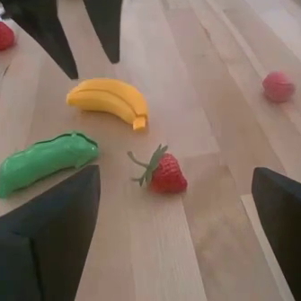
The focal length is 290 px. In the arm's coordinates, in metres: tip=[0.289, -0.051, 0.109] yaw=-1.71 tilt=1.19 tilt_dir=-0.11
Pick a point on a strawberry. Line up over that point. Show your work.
Strawberry: pixel (167, 173)
Spot straight below the gripper: (178, 299)
Offset right in the image ≈ -0.002 m
Offset up in the image ≈ 0.087 m
Image right, in the arm's axes = (cos(yaw), sin(yaw)) = (cos(-1.71), sin(-1.71)) = (-0.139, -0.990)
Image up, in the arm's axes = (-sin(yaw), cos(yaw)) = (0.990, -0.139)
Move = offset right · image right + offset up · image up = -0.002 · (-0.139, -0.990) + 0.087 · (0.990, -0.139) = (0.086, -0.010) m
Goal = tip + move = (0.289, -0.051) + (0.086, -0.010) = (0.375, -0.061) m
Distance to move = √(0.086² + (-0.010)²) = 0.087 m
Lined up before the move (within 0.02 m)? 0.087 ≥ 0.02, so no
